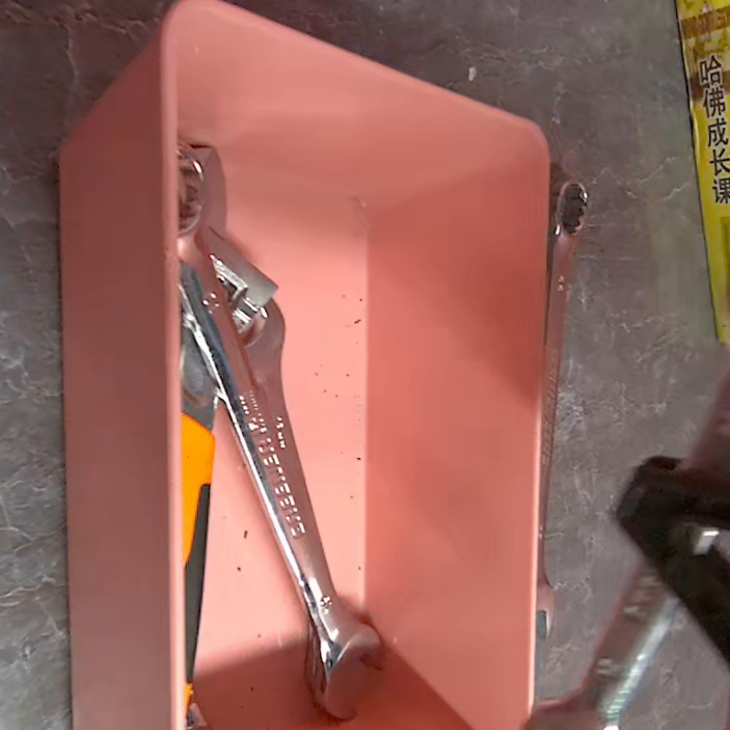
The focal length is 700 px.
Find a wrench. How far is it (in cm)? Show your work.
Pixel: (236, 322)
Endpoints: (200, 209), (356, 704)
Size in the image = √((356 − 200)² + (704 − 209)²) = 519 px
True size ≈ 20.5 cm
Distance = focal length × true size / size in the image = 700 × 20.5 / 519 = 27.6 cm
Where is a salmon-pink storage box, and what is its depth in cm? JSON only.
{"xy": [388, 183], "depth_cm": 29.1}
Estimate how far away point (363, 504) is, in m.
0.32
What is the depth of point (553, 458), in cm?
43.5
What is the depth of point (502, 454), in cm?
27.0
